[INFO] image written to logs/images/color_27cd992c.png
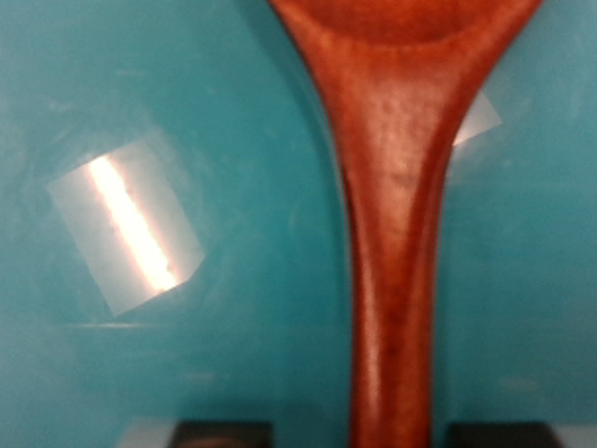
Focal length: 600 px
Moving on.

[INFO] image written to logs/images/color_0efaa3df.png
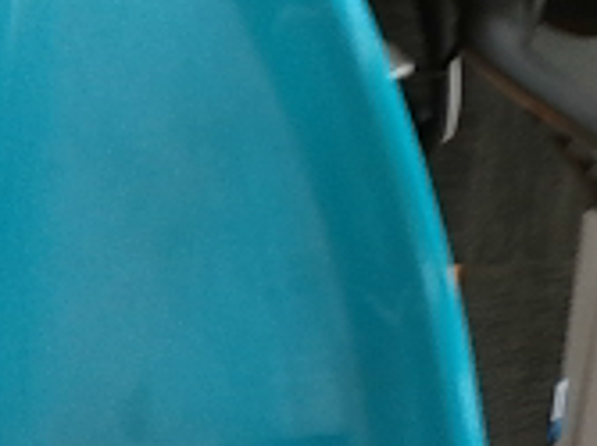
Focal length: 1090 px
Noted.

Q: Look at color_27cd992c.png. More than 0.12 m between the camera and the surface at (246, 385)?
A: no
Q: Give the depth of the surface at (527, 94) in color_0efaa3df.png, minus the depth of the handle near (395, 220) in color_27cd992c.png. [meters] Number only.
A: 0.880
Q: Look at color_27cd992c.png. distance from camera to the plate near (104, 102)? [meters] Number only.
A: 0.073
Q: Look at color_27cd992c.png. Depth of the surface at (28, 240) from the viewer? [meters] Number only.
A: 0.072
